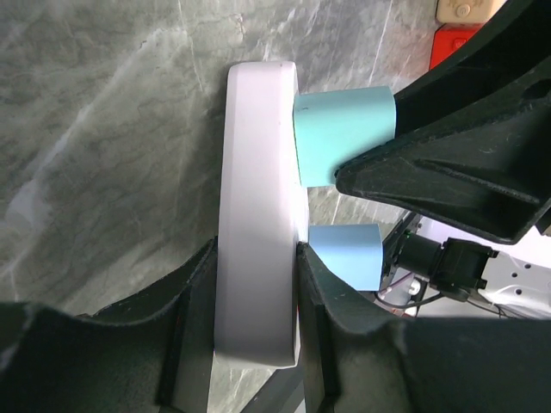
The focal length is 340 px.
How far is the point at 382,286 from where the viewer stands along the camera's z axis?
584 mm

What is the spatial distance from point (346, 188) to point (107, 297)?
0.395 feet

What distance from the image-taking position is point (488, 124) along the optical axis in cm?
12.4

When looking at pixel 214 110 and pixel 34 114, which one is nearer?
pixel 34 114

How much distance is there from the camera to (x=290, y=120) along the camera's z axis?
14.5 centimetres

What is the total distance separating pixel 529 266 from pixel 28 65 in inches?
21.61

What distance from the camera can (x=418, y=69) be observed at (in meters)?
0.393

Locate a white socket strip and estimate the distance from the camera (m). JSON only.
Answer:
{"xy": [258, 172], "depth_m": 0.137}

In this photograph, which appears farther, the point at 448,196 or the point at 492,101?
the point at 448,196

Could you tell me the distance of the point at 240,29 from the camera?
0.163 meters

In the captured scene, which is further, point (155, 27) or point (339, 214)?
point (339, 214)

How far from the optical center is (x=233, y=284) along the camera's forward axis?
126 mm

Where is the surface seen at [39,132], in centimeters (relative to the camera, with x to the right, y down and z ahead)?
(-7.8, -2.5, 11.0)

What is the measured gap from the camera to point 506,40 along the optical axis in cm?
13.3

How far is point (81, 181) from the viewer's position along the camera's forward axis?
0.126 metres

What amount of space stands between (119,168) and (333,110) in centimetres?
9.2

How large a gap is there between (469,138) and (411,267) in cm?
45.6

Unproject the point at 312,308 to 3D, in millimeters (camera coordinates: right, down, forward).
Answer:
(9, 24, 82)
